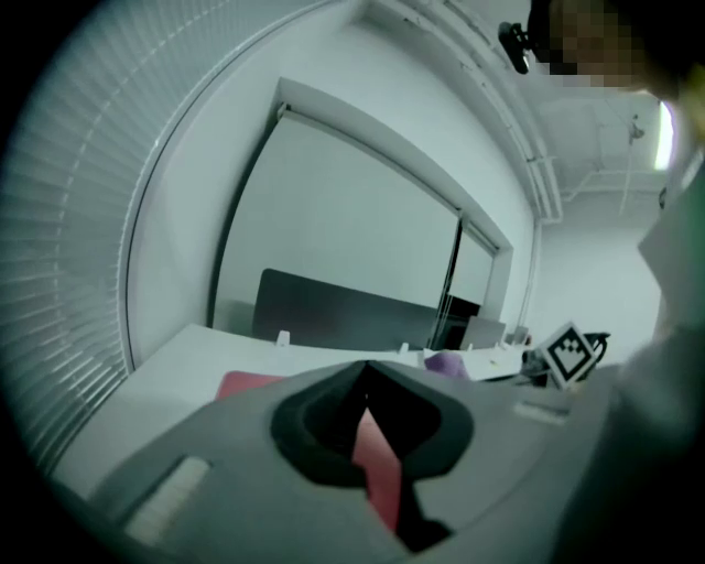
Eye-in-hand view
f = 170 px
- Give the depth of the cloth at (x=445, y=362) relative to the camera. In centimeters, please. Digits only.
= 21.4
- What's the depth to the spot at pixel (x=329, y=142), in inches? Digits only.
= 26.4
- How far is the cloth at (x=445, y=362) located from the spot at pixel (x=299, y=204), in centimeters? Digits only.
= 74.5
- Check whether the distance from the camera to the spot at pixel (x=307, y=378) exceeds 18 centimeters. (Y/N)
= N
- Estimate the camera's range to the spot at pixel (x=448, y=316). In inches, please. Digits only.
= 52.1
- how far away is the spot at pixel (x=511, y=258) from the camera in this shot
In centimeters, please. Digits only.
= 138.9
